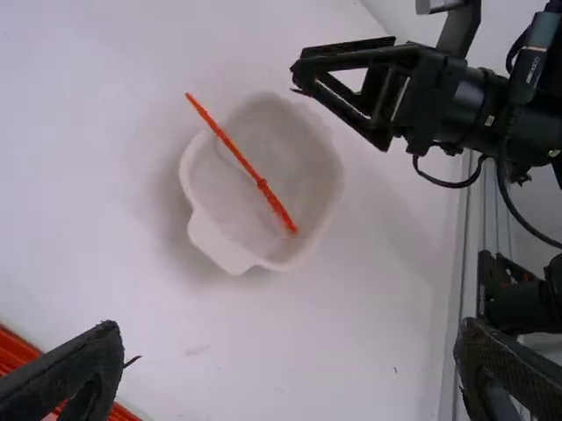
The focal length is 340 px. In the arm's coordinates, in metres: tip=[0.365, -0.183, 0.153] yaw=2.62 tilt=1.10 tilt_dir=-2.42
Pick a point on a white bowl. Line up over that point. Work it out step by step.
White bowl: pixel (200, 235)
Going straight down, the gripper lands at: (140, 387)
Offset right in the picture ~ 0.014 m
Offset up in the picture ~ 0.100 m
Picture right, in the arm's axes = (cos(yaw), sin(yaw)) = (cos(2.62), sin(2.62)) = (-0.867, 0.498)
Picture up, in the arm's axes = (-sin(yaw), cos(yaw)) = (-0.498, -0.867)
Move = offset right * picture right + offset up * picture up = 0.014 * (-0.867, 0.498) + 0.100 * (-0.498, -0.867) = (-0.062, -0.080) m
Target = tip + move = (0.365, -0.183) + (-0.062, -0.080) = (0.303, -0.263) m
Distance to move = sqrt((-0.062)**2 + (-0.080)**2) = 0.101 m
Already lined up (within 0.02 m)? 0.101 >= 0.02, so no
